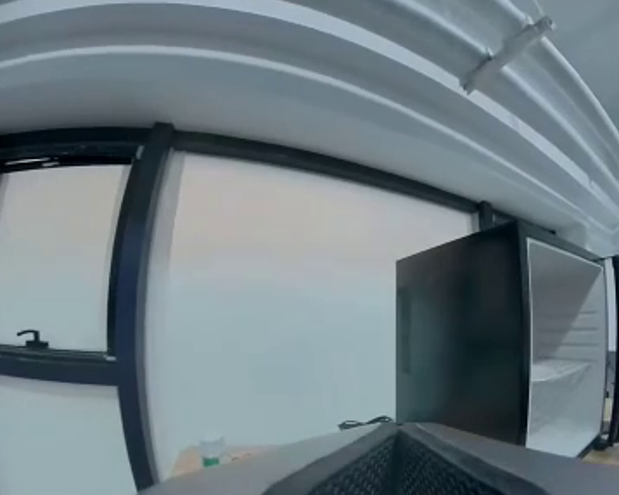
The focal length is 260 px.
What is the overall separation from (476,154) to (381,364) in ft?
3.528

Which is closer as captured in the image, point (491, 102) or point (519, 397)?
point (519, 397)

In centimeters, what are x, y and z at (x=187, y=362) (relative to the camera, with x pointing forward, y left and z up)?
(89.3, 45.5, -38.7)

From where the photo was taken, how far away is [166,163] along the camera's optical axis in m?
1.043

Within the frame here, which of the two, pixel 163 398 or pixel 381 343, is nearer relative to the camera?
pixel 163 398

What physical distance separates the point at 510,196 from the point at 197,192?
157.3 centimetres

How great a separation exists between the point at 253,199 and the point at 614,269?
3.923 feet

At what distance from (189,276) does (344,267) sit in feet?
1.965

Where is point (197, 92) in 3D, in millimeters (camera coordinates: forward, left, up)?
(871, 395, 522)

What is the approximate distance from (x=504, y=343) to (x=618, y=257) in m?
0.444

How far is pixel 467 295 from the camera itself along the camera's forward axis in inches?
14.15

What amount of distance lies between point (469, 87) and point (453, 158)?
311mm

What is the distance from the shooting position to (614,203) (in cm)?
121.6

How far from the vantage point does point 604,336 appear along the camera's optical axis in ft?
1.054

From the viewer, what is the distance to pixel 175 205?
3.394 ft

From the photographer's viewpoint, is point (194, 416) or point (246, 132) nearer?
point (194, 416)

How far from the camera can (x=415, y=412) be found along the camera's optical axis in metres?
0.441

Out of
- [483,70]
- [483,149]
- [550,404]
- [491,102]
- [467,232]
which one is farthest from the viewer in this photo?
[467,232]

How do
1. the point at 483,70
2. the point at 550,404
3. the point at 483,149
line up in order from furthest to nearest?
the point at 483,149
the point at 483,70
the point at 550,404

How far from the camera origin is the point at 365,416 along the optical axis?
3.051 feet

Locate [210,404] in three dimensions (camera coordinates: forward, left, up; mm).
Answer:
(863, 390, -539)

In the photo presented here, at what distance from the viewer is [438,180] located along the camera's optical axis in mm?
1224

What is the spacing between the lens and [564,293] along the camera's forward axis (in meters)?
0.444
